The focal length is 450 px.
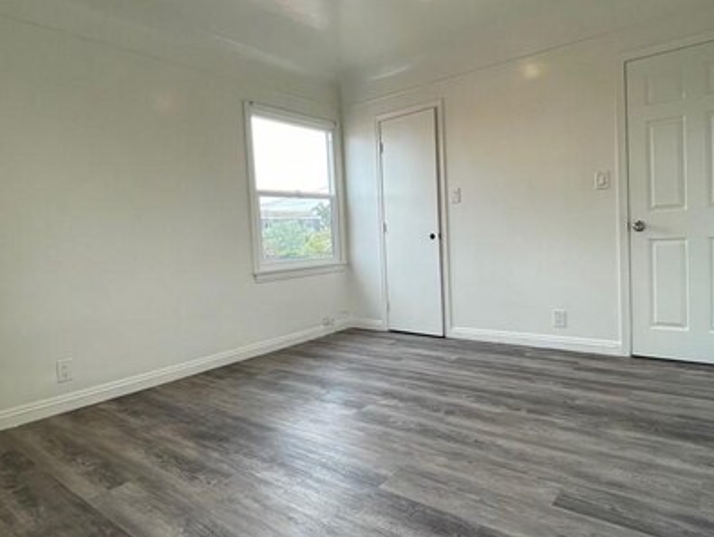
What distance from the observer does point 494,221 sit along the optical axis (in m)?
3.66

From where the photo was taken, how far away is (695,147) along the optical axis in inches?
110

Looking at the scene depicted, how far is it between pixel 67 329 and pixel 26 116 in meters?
1.25

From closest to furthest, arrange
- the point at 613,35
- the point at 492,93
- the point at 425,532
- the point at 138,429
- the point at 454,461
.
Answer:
the point at 425,532 < the point at 454,461 < the point at 138,429 < the point at 613,35 < the point at 492,93

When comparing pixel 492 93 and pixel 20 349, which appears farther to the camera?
pixel 492 93

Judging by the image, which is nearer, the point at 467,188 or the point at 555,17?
the point at 555,17

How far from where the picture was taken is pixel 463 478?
5.77ft

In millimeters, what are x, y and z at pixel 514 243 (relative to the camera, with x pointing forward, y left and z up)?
(3582, -1256, 207)

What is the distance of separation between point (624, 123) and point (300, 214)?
8.68ft

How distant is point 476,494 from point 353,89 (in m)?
3.76

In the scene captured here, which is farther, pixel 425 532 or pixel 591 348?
pixel 591 348

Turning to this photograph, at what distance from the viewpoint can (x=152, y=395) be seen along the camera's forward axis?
2961mm

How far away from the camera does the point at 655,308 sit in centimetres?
303

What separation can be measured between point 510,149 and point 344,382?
218cm

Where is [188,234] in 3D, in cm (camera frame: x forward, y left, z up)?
(334, 123, 26)

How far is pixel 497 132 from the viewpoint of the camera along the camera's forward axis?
356cm

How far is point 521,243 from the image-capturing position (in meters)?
3.55

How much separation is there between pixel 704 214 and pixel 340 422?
257 cm

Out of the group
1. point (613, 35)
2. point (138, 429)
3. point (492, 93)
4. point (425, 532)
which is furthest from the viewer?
point (492, 93)

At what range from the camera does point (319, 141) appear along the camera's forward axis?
437 cm

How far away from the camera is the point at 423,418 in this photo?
7.69 ft

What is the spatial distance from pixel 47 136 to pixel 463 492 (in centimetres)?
289

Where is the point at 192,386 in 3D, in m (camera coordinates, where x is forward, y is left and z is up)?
(3.09, 1.11, -0.79)
